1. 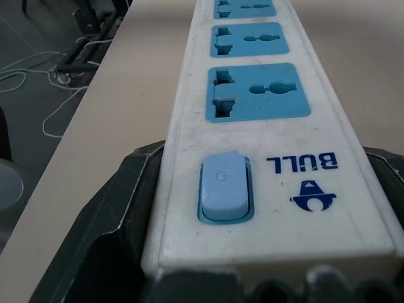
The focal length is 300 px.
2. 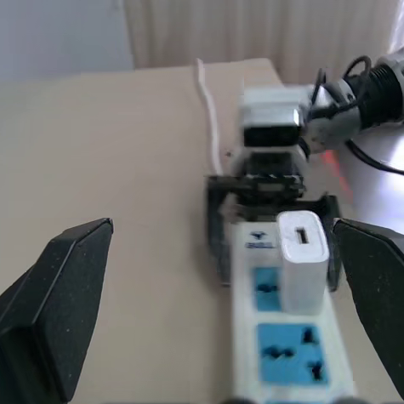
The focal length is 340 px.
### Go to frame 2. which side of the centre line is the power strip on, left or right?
Right

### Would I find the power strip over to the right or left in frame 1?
Right

